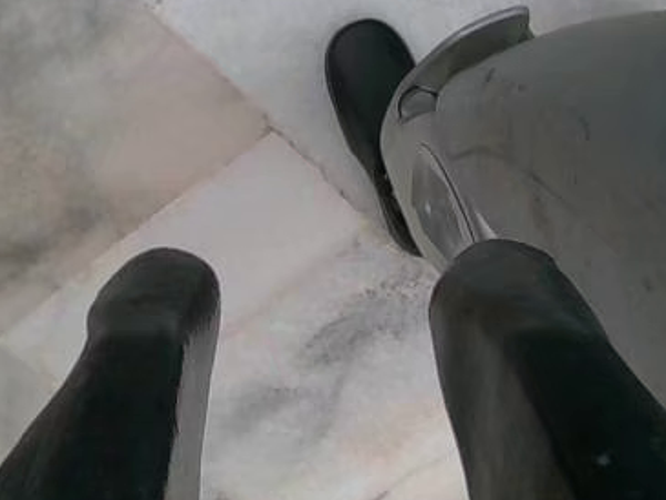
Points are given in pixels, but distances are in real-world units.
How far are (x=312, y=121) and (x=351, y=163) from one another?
0.045 m

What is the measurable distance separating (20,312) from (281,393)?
23.2cm

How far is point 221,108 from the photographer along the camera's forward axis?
0.564 meters

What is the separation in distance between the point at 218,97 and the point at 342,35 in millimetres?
104

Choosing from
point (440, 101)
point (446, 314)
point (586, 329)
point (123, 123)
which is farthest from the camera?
point (123, 123)

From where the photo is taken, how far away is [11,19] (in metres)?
0.534

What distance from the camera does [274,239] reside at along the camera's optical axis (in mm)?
597

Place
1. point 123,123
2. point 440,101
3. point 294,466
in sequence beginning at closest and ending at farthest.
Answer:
1. point 440,101
2. point 123,123
3. point 294,466

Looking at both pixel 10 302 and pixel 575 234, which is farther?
pixel 10 302

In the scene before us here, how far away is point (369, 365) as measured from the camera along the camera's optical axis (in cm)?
63.2

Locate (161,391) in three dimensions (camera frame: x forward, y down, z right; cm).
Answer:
(6.7, 1.3, -1.6)

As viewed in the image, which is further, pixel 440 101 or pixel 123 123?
pixel 123 123

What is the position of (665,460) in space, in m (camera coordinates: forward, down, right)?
(0.065, 0.018, 0.028)

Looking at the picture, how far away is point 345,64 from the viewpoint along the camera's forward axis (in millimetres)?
546

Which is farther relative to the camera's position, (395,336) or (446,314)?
(395,336)

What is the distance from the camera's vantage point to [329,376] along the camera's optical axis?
2.077 ft

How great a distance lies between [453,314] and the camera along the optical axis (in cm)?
9.9

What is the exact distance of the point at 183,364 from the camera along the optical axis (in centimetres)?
7.3

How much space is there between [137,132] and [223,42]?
9.6 cm

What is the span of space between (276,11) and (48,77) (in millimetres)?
181

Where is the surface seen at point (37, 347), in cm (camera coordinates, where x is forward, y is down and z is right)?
(61.0, 8.4, -25.3)

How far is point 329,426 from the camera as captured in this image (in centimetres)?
64.6

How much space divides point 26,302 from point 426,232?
1.422 ft
